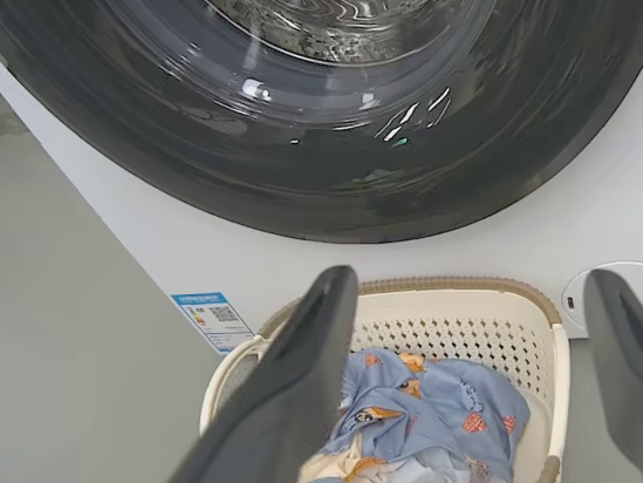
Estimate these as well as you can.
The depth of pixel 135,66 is 43.7 centimetres.
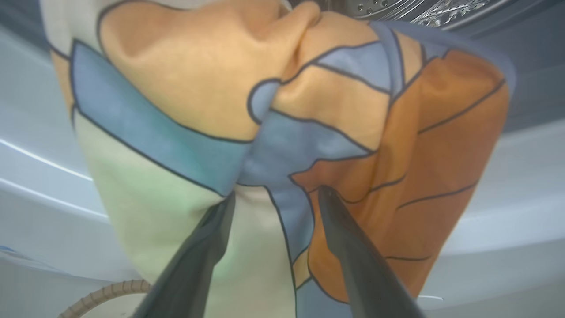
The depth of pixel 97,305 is 17.0 centimetres.
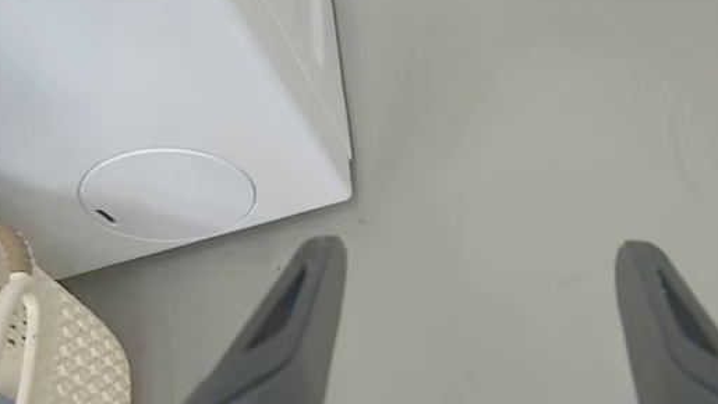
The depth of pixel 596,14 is 52.0 centimetres.
